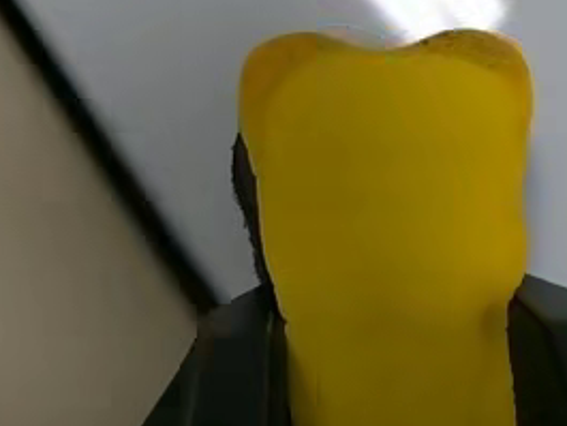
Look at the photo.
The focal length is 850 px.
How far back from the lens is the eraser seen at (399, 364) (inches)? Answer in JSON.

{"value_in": 3.4}

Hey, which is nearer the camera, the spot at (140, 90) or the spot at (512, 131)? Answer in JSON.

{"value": "spot at (512, 131)"}

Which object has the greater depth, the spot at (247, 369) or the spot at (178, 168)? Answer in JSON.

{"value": "spot at (178, 168)"}

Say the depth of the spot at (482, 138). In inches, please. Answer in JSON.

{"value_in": 3.7}

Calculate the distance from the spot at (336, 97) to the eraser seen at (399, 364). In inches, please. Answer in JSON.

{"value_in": 1.2}

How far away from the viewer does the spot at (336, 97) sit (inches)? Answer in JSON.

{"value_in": 3.7}

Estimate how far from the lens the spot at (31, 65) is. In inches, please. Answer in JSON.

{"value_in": 4.8}

